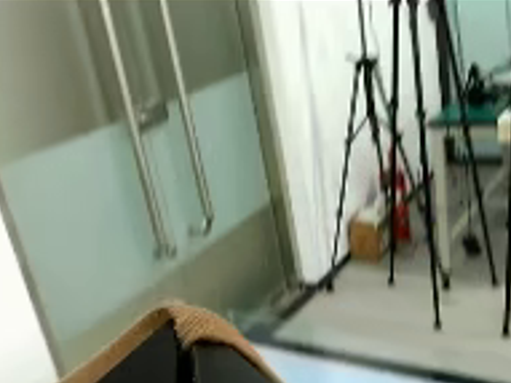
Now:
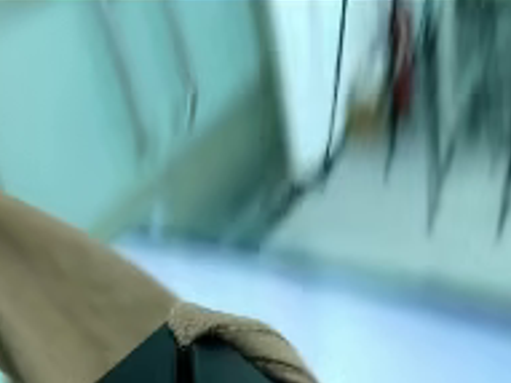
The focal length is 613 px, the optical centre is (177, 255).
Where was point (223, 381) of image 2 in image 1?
on the gripper
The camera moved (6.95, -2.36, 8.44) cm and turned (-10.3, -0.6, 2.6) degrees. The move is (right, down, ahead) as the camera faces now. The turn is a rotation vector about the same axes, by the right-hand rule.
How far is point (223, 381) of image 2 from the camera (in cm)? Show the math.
In image 1: it moves with the camera, so can't triangulate
Depth by eye ≈ 15.0 cm
